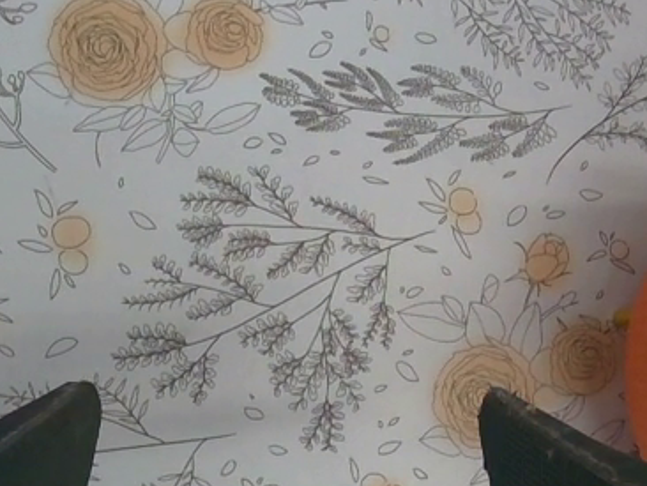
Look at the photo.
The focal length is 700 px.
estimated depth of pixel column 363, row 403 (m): 0.243
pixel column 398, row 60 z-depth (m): 0.261
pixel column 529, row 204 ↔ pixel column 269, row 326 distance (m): 0.107
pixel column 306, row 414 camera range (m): 0.239
